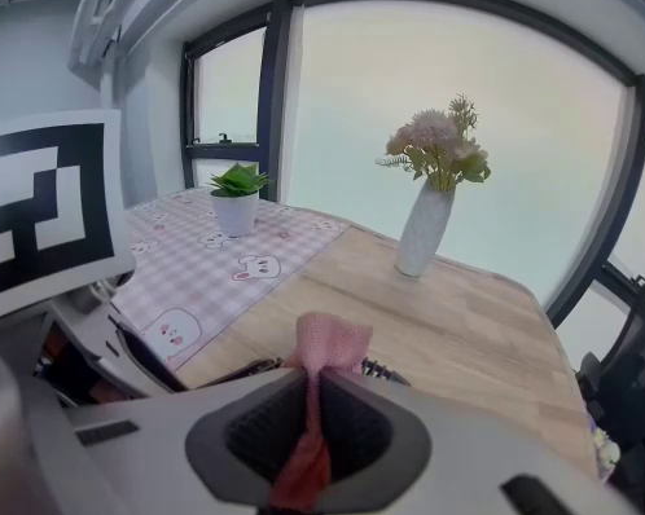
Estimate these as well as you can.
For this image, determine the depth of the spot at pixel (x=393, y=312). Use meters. roughly 0.291 m
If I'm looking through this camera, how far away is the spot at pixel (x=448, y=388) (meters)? roughly 0.185 m
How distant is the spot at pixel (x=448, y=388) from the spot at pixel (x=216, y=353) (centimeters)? roughly 28.1 cm
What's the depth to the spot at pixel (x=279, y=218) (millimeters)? roughly 566 mm
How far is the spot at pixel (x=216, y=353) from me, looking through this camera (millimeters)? roughly 191 mm
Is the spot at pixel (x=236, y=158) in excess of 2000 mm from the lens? nope
